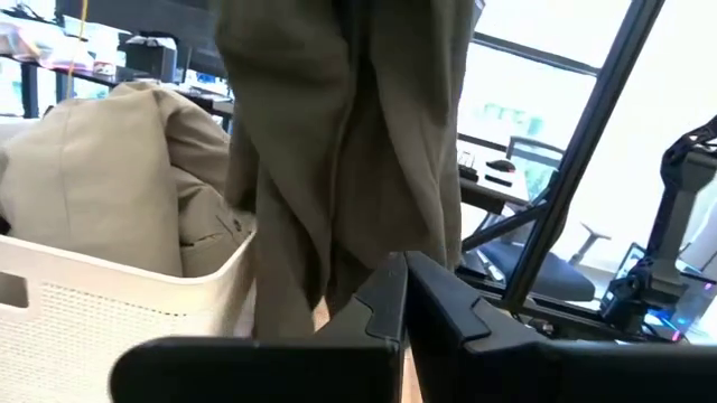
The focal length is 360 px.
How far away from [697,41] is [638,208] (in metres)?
1.30

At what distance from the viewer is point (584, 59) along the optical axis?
3.10 metres

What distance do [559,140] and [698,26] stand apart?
46.09 inches

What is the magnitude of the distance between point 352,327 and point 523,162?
270.8cm

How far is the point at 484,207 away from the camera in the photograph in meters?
1.03

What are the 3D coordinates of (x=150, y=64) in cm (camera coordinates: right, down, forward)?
(-144.8, -96.9, 246.7)

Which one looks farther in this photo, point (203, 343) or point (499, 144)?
point (499, 144)

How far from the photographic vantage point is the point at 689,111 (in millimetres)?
2797

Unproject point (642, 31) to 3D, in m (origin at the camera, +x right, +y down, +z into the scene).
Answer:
(0.471, -0.291, 0.602)

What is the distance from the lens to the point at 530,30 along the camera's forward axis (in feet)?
10.13

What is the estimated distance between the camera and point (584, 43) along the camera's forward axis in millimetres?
3060

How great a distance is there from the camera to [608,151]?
2.94m

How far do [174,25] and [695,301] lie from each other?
4.71 metres

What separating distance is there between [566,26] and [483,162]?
2547 millimetres

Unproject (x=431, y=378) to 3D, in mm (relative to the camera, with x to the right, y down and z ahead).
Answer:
(14, 36, 74)

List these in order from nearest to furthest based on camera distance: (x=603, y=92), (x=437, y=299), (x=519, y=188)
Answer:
1. (x=437, y=299)
2. (x=603, y=92)
3. (x=519, y=188)

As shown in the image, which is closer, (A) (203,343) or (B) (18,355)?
(A) (203,343)

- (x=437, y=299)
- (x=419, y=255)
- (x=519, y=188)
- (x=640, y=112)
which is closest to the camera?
(x=437, y=299)

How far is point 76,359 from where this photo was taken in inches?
9.30

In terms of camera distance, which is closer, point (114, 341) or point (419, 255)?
point (419, 255)

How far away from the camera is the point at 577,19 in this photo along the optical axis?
9.901 ft

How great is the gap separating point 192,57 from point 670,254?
3.57 metres

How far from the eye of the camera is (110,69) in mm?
1911
